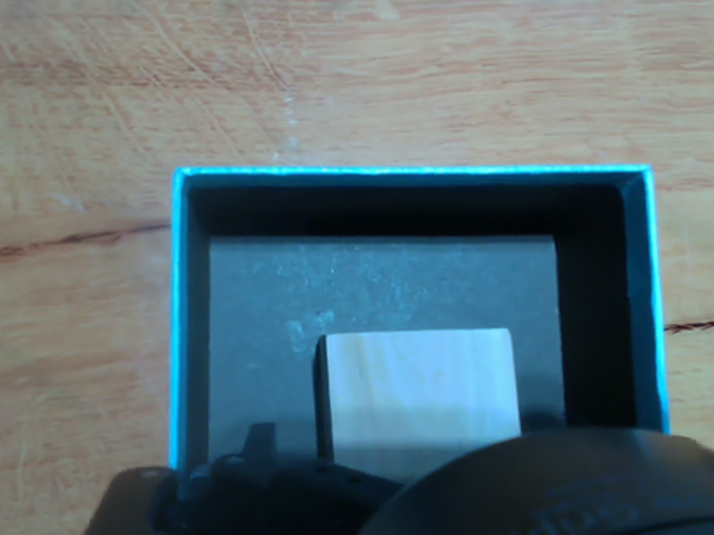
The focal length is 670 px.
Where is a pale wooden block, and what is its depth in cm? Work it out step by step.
Position in the image: (421, 384)
Endpoints: (331, 410), (516, 398)
Size in the image = sqrt((516 - 331)^2 + (410 - 398)^2) = 185 px
Real size ≈ 5.7 cm
Depth = focal length * real size / size in the image = 670 * 5.7 / 185 = 20.6 cm
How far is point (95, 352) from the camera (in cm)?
27.1
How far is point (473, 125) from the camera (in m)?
0.29
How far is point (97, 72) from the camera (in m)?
0.29
